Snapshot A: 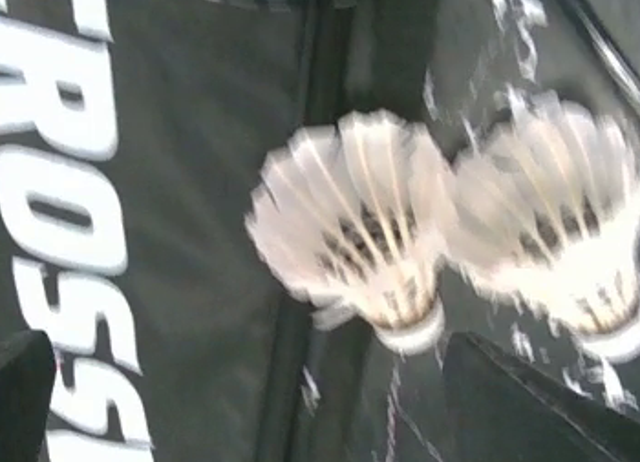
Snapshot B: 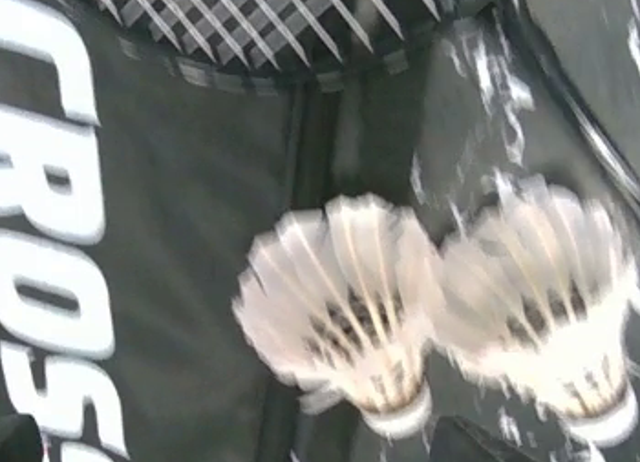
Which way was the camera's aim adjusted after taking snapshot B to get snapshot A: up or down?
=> Down.
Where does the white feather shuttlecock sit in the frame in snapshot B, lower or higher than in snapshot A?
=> Lower.
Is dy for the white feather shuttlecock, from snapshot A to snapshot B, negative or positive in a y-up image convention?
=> Negative.
